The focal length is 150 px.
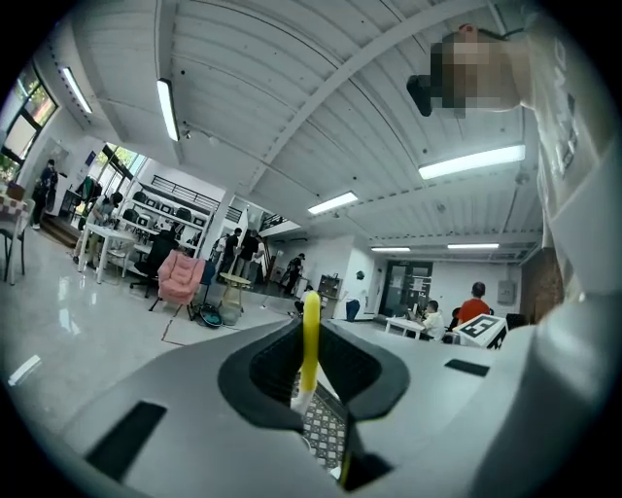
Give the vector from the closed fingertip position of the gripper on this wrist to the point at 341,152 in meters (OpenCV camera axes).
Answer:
(0.446, -1.416, 1.732)

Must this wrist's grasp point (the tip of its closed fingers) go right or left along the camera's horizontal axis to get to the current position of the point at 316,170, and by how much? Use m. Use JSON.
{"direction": "right", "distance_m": 0.108}

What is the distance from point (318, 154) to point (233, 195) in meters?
2.46

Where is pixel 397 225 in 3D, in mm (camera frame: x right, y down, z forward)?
(2163, -569, 3299)

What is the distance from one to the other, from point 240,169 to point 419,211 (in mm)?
3792

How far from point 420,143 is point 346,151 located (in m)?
0.96

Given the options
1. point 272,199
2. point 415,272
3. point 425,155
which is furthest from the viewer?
point 415,272

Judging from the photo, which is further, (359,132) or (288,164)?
(288,164)

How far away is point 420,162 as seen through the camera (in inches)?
59.80

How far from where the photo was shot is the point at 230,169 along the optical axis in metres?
2.79

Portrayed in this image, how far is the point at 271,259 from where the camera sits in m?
6.27

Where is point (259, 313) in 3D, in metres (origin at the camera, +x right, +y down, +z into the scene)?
(-1.135, 1.475, 3.037)

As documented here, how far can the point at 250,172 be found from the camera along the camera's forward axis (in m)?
2.79

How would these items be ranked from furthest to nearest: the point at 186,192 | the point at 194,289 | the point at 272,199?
1. the point at 186,192
2. the point at 272,199
3. the point at 194,289

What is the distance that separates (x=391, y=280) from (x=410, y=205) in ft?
11.74

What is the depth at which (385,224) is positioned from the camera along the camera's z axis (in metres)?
3.44

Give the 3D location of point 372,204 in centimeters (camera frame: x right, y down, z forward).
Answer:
(127.5, -87.8, 276.7)

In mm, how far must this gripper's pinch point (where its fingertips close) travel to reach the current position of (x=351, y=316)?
4743

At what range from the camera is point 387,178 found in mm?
2040

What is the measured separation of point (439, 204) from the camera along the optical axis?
2.08 metres

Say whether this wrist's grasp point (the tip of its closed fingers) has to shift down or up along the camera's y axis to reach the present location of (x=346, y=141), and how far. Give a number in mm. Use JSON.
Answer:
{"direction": "up", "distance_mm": 1450}

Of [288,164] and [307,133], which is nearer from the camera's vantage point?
[307,133]

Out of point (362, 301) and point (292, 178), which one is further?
point (362, 301)

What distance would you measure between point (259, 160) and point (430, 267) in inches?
231.56

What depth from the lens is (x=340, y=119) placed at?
1.35 meters

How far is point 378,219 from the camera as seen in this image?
331.6cm

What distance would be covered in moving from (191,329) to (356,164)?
3.27 metres
